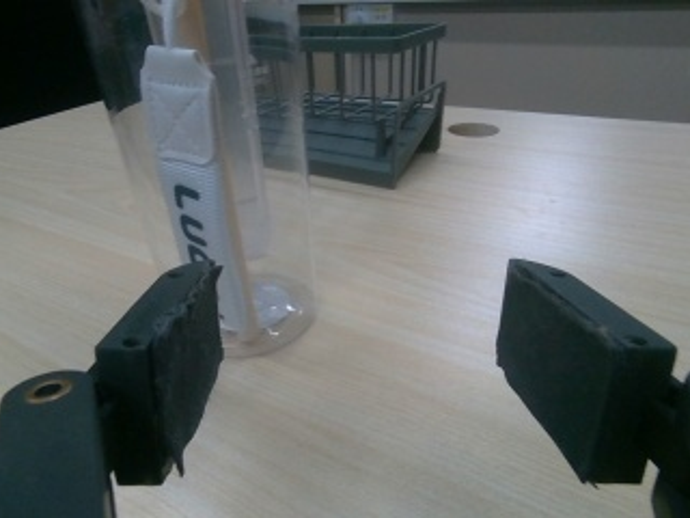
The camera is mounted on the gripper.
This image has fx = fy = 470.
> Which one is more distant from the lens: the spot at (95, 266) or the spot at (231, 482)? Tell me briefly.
The more distant is the spot at (95, 266).
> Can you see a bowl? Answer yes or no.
No.
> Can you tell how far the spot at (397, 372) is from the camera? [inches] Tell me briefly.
7.9 inches from the camera.
